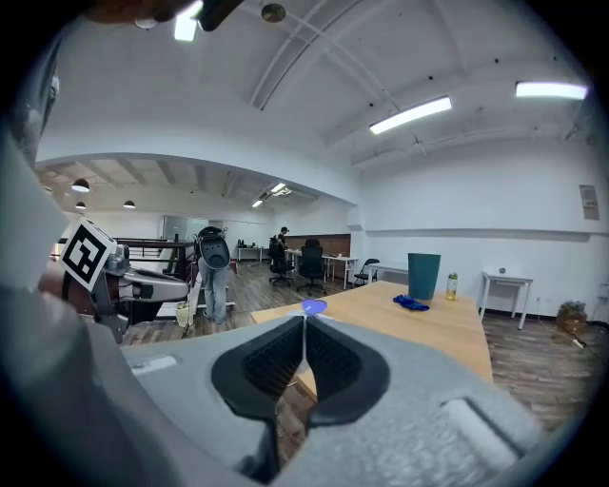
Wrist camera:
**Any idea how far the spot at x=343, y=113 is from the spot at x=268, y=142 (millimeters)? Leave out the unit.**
1452

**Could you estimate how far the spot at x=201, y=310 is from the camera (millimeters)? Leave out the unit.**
1720

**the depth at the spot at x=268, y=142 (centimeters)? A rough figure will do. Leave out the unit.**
205

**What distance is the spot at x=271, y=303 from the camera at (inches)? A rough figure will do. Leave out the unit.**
91

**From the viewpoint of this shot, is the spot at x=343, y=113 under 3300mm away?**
Yep

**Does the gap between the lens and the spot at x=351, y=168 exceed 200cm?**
Yep

